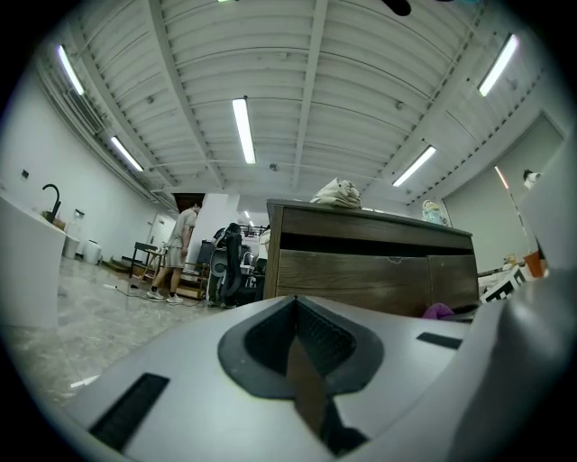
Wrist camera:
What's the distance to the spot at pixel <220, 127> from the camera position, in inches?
The spot at pixel <220, 127> sits about 75.7 in away.

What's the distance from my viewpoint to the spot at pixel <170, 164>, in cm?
About 256.5 cm from the camera.

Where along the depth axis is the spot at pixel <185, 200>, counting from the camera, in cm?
Its depth is about 364.0 cm.

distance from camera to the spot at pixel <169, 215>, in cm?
Roughly 412.3 cm from the viewpoint.

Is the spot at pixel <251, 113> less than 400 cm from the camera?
Yep.

